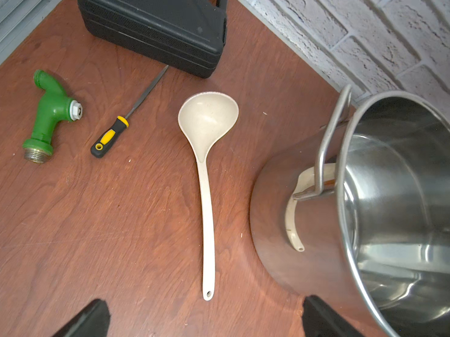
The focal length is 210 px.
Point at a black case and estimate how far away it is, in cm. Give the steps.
Position in the image: (173, 31)
Opposite edges: (103, 38), (225, 38)
Size in pixels = 225 − 103 = 122 px
Actual size ≈ 17.0 cm
Depth = focal length × actual size ÷ size in pixels = 210 × 17.0 ÷ 122 = 29.3 cm
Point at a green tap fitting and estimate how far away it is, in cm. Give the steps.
Position in the image: (58, 108)
Opposite edges: (47, 160), (59, 84)
Size in pixels = √((59 − 47)² + (160 − 84)²) = 77 px
Actual size ≈ 9.1 cm
Depth = focal length × actual size ÷ size in pixels = 210 × 9.1 ÷ 77 = 24.8 cm
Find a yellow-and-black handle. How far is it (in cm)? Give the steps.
Position in the image: (102, 145)
Opposite edges: (93, 155), (125, 119)
Size in pixels = √((125 − 93)² + (155 − 119)²) = 48 px
Actual size ≈ 6.3 cm
Depth = focal length × actual size ÷ size in pixels = 210 × 6.3 ÷ 48 = 27.6 cm
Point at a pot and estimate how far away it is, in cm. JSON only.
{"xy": [372, 225], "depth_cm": 36.9}
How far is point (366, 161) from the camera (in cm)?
33.9
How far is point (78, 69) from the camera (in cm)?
28.1
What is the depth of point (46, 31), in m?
0.275
